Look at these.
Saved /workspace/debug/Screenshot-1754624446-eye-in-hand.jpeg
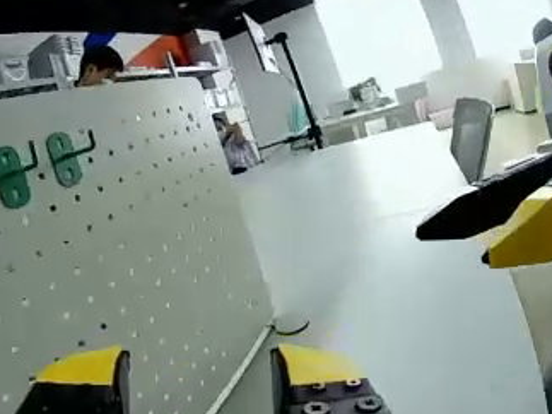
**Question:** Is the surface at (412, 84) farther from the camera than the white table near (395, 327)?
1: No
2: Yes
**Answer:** 2

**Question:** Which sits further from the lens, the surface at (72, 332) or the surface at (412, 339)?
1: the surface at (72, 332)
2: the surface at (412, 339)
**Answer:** 2

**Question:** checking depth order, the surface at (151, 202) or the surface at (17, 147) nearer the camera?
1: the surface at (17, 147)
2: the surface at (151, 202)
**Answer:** 1

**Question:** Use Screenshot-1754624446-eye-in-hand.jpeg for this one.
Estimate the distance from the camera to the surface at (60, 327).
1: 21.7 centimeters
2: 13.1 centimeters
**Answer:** 1

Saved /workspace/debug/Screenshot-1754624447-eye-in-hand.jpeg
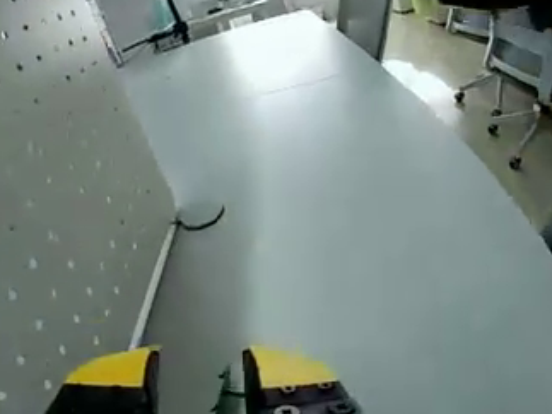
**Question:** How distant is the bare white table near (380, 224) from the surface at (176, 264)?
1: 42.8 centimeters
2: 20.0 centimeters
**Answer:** 2

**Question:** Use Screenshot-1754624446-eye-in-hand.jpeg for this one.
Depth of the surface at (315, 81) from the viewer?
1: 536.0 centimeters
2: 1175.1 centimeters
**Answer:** 1

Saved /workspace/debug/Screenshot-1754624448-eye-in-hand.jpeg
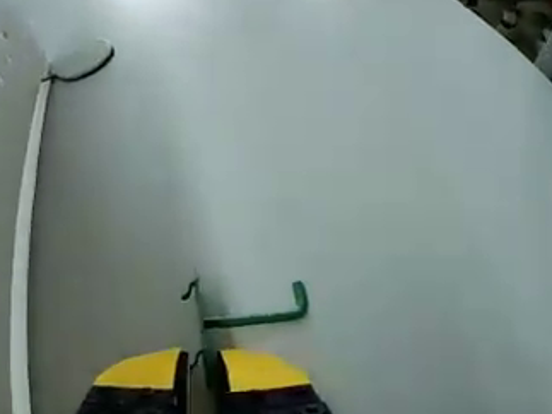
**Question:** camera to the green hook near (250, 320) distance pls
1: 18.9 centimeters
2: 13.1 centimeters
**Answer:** 2

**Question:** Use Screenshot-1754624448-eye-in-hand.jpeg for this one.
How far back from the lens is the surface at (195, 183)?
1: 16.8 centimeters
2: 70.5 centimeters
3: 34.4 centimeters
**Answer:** 1

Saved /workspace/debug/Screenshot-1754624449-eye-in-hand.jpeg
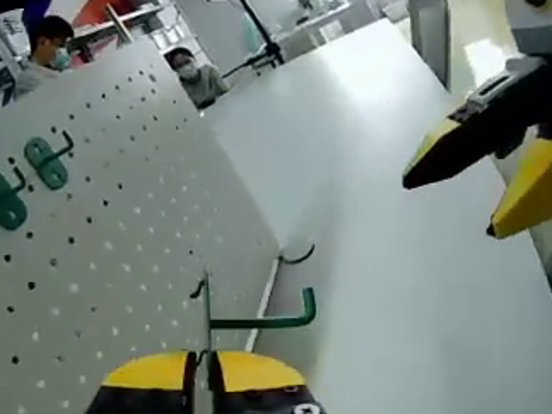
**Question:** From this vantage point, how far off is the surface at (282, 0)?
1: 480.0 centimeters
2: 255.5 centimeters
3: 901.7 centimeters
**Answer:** 1

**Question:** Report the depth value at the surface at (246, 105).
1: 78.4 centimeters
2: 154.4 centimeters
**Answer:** 2

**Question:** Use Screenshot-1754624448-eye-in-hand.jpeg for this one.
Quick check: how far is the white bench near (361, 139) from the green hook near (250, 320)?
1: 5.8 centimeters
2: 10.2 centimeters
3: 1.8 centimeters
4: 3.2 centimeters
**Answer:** 2

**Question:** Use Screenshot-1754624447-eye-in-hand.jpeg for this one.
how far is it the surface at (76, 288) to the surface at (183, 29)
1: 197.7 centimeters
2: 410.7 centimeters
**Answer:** 1

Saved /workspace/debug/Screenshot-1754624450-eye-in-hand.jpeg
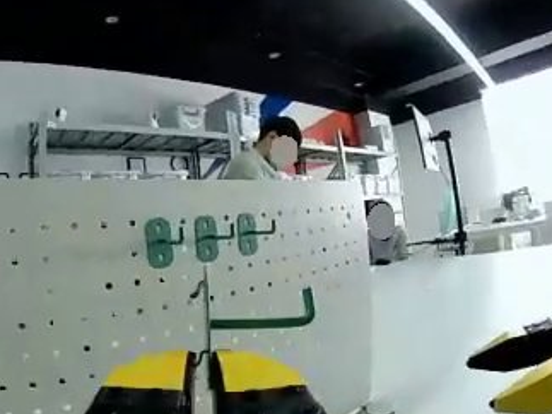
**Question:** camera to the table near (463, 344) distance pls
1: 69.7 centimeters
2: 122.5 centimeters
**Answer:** 1

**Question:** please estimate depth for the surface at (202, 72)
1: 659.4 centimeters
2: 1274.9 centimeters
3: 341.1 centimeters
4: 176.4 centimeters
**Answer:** 3

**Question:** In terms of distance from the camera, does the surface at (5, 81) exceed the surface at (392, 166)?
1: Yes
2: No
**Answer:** 2

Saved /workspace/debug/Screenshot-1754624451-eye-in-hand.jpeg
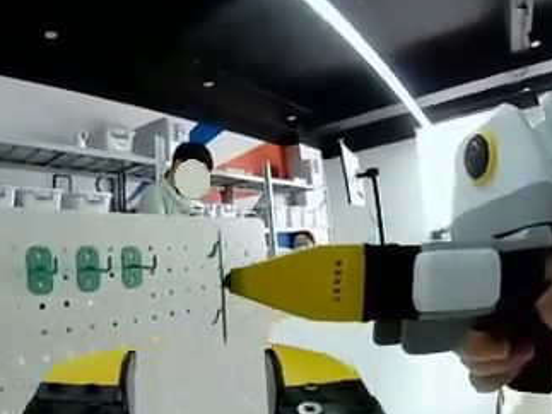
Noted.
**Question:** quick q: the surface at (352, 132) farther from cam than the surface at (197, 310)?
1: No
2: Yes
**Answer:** 2

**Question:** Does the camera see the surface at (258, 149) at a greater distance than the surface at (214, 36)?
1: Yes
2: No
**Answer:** 1

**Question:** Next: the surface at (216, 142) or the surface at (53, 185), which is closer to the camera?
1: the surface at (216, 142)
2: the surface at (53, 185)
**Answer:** 2

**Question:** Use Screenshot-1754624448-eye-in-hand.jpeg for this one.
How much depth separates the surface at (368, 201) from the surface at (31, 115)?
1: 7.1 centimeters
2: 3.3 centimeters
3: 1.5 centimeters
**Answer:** 2

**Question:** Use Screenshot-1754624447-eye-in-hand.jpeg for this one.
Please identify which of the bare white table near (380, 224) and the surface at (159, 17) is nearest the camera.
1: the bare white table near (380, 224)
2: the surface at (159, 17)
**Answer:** 1

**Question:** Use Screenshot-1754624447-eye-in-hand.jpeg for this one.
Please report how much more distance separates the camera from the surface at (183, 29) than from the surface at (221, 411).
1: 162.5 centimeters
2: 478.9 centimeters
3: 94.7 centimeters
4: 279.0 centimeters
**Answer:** 1

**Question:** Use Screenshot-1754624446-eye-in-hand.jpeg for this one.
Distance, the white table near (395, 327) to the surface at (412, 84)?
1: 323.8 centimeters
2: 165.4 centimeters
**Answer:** 1

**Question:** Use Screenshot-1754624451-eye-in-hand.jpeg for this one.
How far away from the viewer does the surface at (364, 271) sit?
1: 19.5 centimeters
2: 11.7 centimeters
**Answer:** 2

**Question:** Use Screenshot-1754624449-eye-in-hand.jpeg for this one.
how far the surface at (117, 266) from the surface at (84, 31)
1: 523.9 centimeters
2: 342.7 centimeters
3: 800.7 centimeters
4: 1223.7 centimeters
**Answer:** 2

